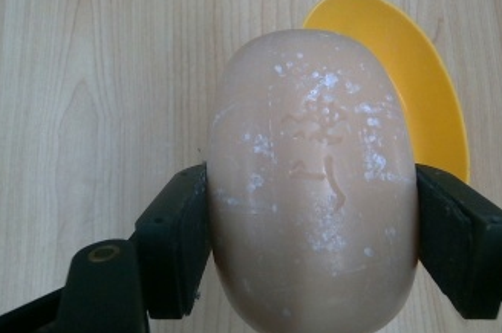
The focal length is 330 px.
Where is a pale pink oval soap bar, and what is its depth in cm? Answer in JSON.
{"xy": [312, 191], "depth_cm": 7.2}
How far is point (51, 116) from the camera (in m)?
0.194
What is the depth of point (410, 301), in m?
0.193
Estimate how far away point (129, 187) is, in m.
0.192
